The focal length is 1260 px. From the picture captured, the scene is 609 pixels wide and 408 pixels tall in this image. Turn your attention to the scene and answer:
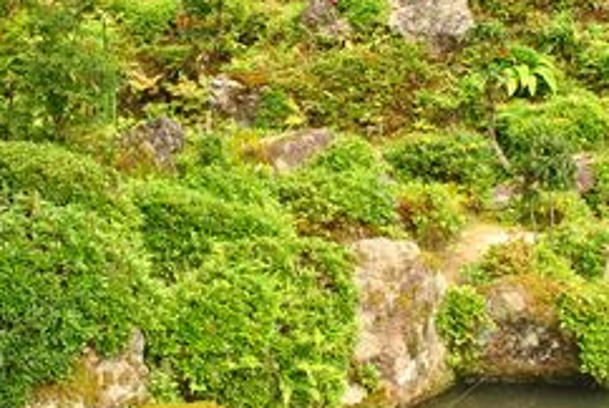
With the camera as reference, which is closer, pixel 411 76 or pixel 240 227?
pixel 240 227

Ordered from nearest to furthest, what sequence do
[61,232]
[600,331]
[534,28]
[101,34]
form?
[61,232], [600,331], [101,34], [534,28]

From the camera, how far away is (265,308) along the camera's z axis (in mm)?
11469

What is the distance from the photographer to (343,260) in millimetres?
12040

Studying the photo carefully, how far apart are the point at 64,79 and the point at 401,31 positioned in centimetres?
752

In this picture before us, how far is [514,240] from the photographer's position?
1365 cm

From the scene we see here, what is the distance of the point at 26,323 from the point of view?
1028cm

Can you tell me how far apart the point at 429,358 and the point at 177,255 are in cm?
265

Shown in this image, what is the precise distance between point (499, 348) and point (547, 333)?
49cm

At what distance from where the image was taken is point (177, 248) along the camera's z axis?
1208 centimetres

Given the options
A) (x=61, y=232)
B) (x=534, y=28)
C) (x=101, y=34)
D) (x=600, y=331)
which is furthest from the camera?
(x=534, y=28)

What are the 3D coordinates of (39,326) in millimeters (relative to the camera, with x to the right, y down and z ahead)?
(-2185, 1005, 10269)

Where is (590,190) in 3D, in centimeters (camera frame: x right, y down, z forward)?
(364, -19, 1645)

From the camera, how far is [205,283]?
1162 centimetres

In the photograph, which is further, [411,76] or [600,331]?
[411,76]

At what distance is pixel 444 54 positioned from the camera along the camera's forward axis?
1906 centimetres

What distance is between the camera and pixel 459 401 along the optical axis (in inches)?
490

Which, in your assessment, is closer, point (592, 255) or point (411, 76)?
point (592, 255)

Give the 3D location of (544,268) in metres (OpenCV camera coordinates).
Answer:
(2.46, 0.65, 13.24)

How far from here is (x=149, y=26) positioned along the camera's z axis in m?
18.8

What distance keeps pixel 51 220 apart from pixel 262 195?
3.04m

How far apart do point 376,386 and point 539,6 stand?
10.3 m

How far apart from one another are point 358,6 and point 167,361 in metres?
9.28
